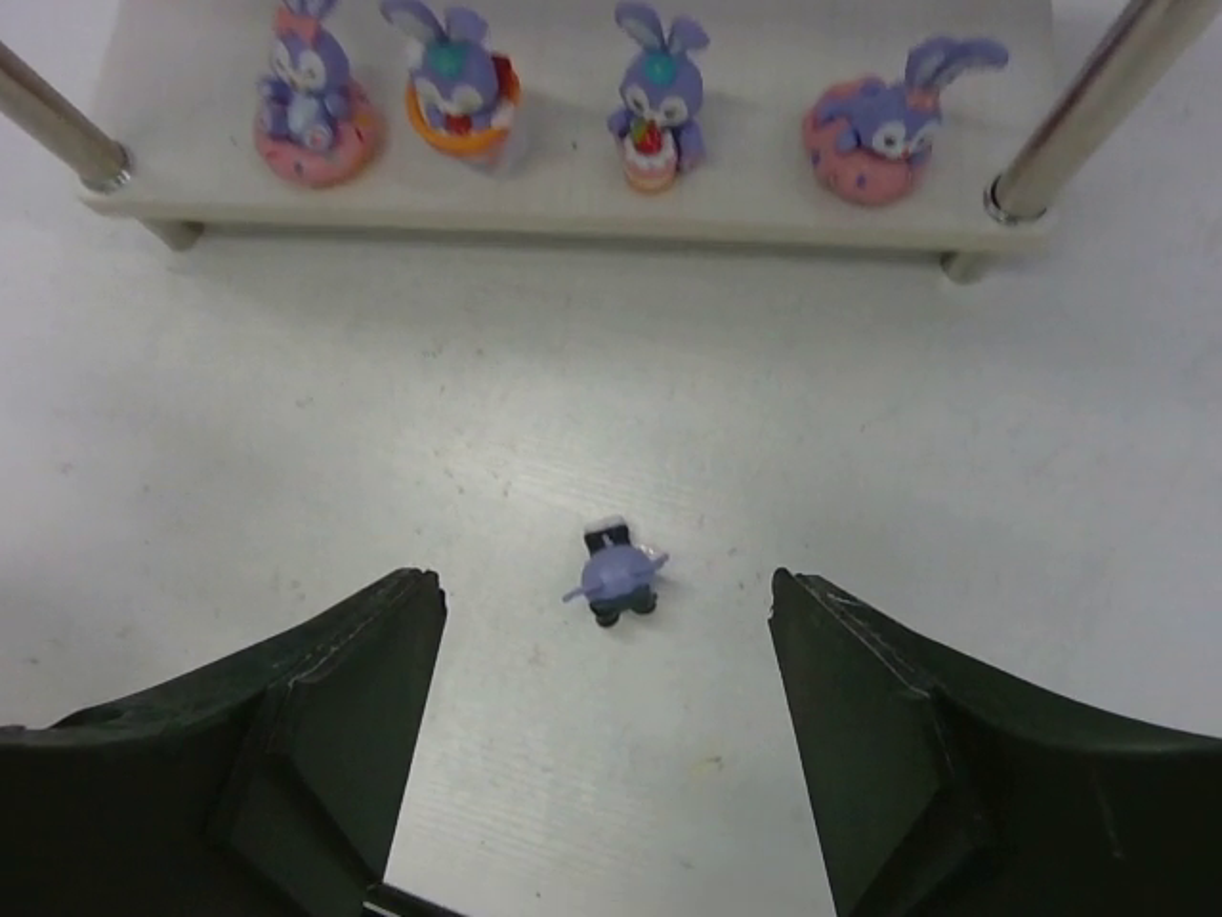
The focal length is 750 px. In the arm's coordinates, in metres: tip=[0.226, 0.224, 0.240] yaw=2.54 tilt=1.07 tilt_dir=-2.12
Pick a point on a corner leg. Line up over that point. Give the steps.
Corner leg: pixel (1152, 33)
Spot straight below the gripper: (635, 582)
Error right in the image ≈ 0.175 m
Error up in the image ≈ 0.173 m
Image right, in the arm's axes = (cos(yaw), sin(yaw)) = (cos(2.54), sin(2.54)) = (-0.824, 0.566)
Image up, in the arm's axes = (-sin(yaw), cos(yaw)) = (-0.566, -0.824)
Move = error right * image right + error up * image up = 0.175 * (-0.824, 0.566) + 0.173 * (-0.566, -0.824) = (-0.242, -0.044) m
Goal = tip + move = (0.226, 0.224) + (-0.242, -0.044) = (-0.016, 0.180) m
Length of the move = sqrt((-0.242)^2 + (-0.044)^2) = 0.246 m
Lined up already (within 0.02 m)? 0.246 >= 0.02, so no
